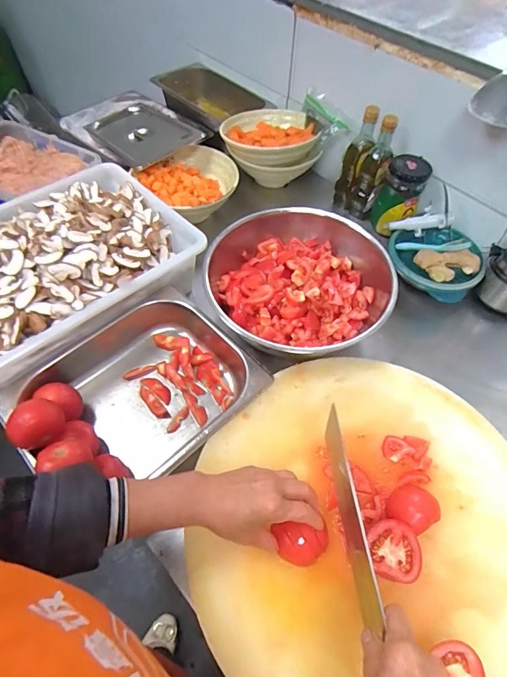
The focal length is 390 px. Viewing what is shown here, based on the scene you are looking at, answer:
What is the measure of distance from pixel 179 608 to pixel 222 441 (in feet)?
2.766

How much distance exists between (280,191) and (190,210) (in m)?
0.296

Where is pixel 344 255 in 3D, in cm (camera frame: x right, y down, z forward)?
(17.8, -16.2, 75.5)

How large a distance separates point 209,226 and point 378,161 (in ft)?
1.329

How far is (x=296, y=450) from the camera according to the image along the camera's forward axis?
53.2 centimetres

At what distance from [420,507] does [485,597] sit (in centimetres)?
11.2

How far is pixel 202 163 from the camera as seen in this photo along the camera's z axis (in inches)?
36.25

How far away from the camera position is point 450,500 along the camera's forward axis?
1.623 ft

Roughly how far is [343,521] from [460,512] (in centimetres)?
15.2

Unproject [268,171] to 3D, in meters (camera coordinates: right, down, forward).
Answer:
(0.034, -0.380, 0.886)

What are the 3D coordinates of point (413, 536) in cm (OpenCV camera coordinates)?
(18.3, 22.6, 43.9)

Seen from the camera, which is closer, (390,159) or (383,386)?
(383,386)

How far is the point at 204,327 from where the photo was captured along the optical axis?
0.709 meters

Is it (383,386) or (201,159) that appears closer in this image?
(383,386)

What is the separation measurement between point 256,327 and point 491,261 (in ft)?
1.586

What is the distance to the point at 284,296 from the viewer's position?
2.085ft

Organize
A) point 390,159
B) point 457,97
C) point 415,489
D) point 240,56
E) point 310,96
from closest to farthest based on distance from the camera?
point 415,489
point 457,97
point 390,159
point 310,96
point 240,56

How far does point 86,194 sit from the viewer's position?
0.742 meters

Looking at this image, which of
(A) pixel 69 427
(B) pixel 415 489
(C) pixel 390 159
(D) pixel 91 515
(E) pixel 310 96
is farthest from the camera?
(E) pixel 310 96

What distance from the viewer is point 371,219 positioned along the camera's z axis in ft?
2.865

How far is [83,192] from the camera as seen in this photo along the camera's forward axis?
0.743 metres

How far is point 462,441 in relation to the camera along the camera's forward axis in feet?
1.750

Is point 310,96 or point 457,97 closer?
point 457,97
